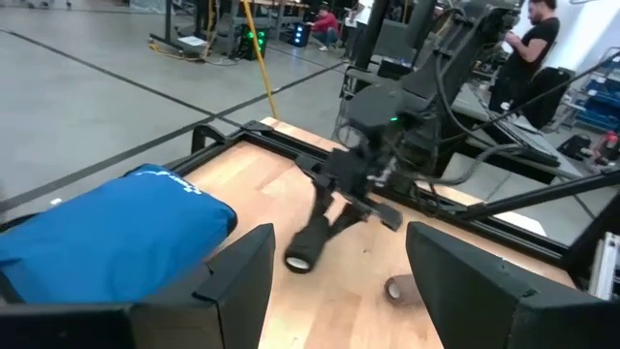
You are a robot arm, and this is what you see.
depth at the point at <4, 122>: 81.1 inches
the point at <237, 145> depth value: 27.7 inches
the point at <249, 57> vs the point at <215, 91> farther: the point at <249, 57>
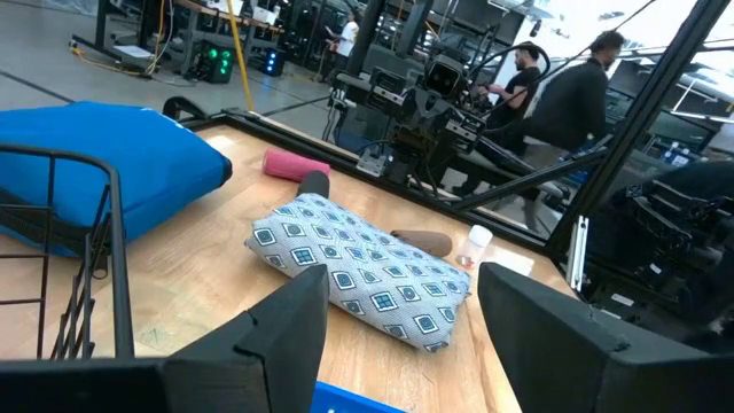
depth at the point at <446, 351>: 14.8 inches
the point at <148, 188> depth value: 12.9 inches
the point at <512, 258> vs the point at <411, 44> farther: the point at <411, 44>
